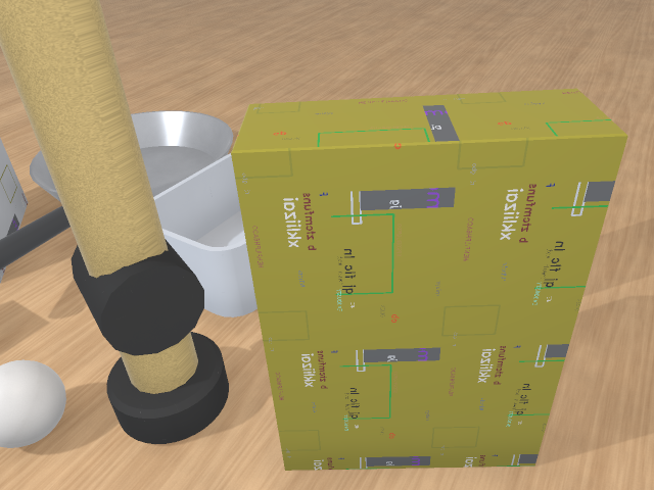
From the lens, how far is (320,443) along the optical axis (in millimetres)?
327

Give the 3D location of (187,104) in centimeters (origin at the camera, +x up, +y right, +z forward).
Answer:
(23.5, -23.3, 90.6)

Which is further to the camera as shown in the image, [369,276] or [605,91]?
[605,91]

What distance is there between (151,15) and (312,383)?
4.870 feet

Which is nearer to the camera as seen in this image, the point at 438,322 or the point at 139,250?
the point at 438,322

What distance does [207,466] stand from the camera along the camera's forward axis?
13.80 inches

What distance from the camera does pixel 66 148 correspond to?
0.256 meters

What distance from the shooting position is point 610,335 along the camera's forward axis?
0.425 m

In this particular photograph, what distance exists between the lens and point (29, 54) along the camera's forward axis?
23.2cm

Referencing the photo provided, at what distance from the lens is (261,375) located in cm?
41.1

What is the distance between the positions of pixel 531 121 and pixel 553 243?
5.5 cm

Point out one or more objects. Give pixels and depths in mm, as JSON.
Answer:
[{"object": "box", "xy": [421, 268], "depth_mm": 250}, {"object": "ball", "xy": [29, 402], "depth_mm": 344}]

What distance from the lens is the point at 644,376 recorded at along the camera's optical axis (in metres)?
0.391

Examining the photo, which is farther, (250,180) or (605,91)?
(605,91)

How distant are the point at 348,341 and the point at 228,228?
1.081 feet

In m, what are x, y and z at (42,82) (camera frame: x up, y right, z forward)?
(0.072, -0.125, 0.238)

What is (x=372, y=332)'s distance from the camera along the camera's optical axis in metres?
0.274

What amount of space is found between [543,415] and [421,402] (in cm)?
7.1
